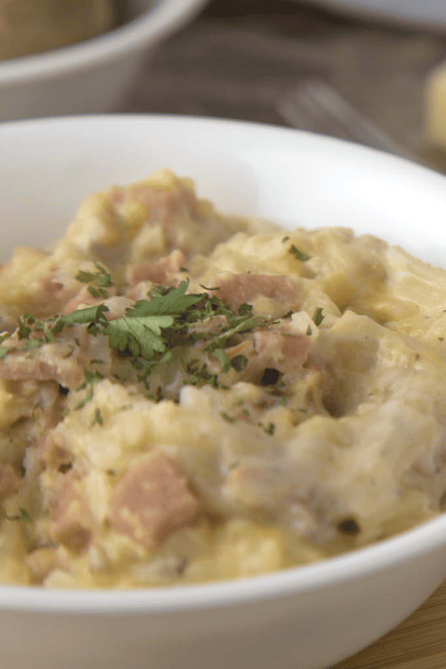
Find the depth of the chopped ham chunk at column 151, row 502.
~9.5 in.
Which is the far one, the metal fork or the surface at column 189, row 509?
The metal fork.
Which one is farther, camera-wise: the surface at column 379, row 174 or the surface at column 10, row 455?
The surface at column 379, row 174.
How far back from the lens is the surface at column 184, row 127?
~14.1 in.
